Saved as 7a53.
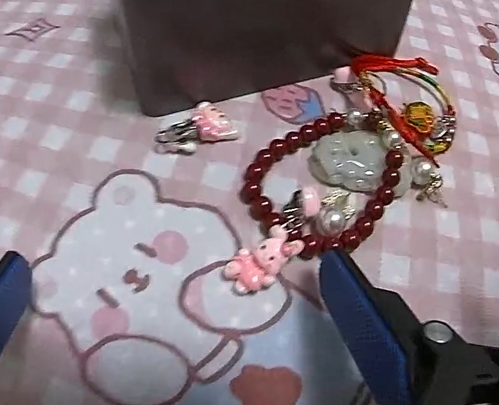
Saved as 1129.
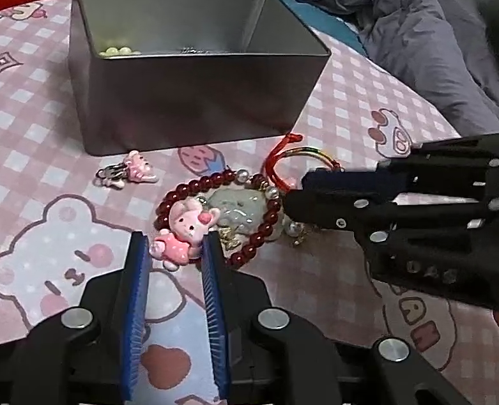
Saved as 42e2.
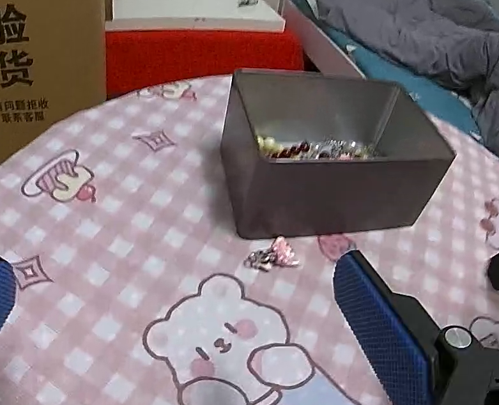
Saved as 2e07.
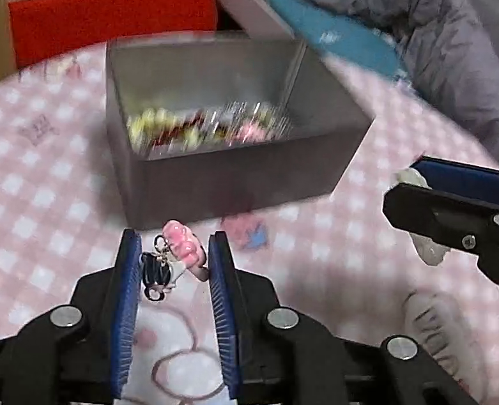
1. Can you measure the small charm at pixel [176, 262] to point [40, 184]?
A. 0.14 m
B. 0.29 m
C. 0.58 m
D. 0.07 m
A.
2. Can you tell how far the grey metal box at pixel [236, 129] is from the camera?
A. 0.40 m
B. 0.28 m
B.
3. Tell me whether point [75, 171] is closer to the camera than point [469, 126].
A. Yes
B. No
A.
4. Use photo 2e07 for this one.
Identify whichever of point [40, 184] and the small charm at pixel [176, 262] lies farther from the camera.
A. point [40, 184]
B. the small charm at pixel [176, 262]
A.
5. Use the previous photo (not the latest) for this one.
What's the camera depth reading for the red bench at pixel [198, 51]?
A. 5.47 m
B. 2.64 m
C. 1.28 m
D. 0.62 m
C.
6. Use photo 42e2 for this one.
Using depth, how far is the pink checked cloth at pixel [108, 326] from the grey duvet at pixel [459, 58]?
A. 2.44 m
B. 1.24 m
B.
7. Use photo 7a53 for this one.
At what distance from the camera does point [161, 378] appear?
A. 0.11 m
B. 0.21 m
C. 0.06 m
A.
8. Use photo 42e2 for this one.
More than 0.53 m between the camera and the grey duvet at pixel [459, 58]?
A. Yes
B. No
A.
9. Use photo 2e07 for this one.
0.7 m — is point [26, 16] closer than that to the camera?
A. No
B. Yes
A.
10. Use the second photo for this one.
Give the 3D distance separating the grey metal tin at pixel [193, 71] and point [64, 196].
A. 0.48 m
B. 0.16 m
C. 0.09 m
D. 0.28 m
C.
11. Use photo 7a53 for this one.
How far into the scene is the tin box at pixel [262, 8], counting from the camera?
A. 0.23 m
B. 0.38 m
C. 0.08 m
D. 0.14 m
D.
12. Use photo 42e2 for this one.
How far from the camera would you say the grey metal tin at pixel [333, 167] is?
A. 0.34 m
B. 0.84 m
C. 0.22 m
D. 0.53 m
C.
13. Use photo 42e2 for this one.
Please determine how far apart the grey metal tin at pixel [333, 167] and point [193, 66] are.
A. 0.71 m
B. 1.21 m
B.
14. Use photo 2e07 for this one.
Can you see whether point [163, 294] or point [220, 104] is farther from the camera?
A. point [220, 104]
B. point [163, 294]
A.
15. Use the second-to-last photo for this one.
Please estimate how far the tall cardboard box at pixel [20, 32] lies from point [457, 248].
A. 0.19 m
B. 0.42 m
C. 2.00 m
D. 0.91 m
D.
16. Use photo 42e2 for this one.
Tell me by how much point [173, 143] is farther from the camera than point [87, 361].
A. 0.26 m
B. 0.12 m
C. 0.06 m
B.
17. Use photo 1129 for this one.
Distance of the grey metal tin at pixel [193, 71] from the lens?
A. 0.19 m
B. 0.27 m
A.
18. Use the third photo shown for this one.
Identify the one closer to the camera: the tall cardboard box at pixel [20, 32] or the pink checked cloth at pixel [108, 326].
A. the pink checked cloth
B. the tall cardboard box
A.
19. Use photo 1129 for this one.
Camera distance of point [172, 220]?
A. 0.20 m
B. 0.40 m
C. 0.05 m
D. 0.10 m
A.
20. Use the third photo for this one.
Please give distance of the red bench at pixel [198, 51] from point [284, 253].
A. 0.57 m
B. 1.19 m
B.
